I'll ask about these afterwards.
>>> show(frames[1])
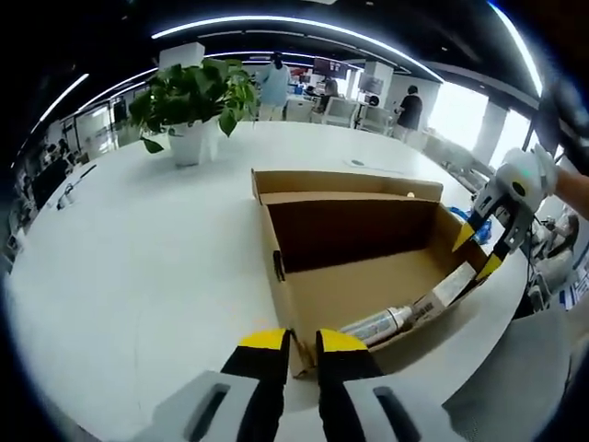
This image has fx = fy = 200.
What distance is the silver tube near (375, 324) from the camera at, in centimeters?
Maybe 17cm.
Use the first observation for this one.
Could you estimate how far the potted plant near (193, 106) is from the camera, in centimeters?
Looks like 29cm.
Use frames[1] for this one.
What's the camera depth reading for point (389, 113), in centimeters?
243cm or so.
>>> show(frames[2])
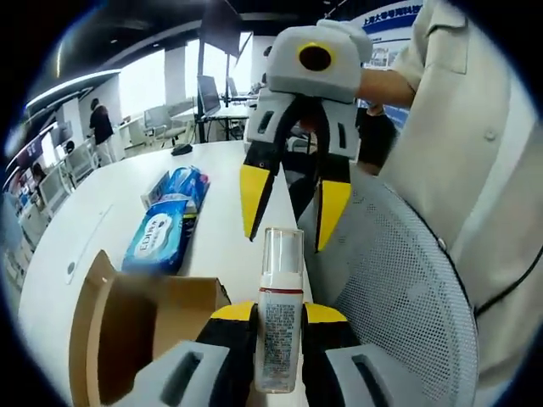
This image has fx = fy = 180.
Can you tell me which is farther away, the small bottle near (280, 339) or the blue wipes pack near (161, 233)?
The blue wipes pack is further.
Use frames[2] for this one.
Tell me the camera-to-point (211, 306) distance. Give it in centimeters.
Roughly 22cm from the viewpoint.
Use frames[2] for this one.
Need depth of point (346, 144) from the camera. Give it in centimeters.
I'd estimate 12cm.
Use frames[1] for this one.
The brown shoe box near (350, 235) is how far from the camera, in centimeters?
Roughly 26cm.
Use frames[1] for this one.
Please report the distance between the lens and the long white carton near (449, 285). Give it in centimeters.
Its depth is about 18cm.
